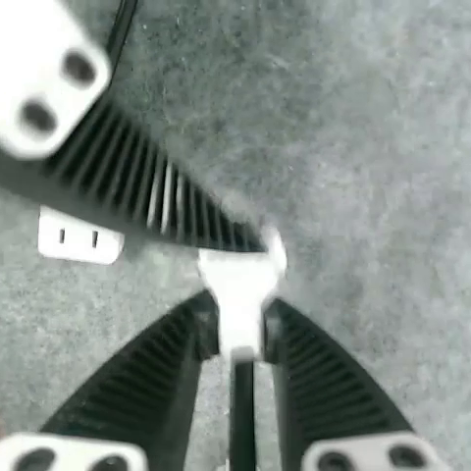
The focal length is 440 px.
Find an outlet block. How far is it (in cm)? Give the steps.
Position in the image: (81, 238)
Edge pixels: (39, 229), (117, 257)
Apparent size = sqrt((117 - 39)**2 + (257 - 229)**2) = 83 px
Physical size ~ 3.2 cm
Distance from the camera = focal length * physical size / apparent size = 440 * 3.2 / 83 = 17.0 cm
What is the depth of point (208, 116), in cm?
19.4
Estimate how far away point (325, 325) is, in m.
0.24
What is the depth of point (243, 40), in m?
0.19
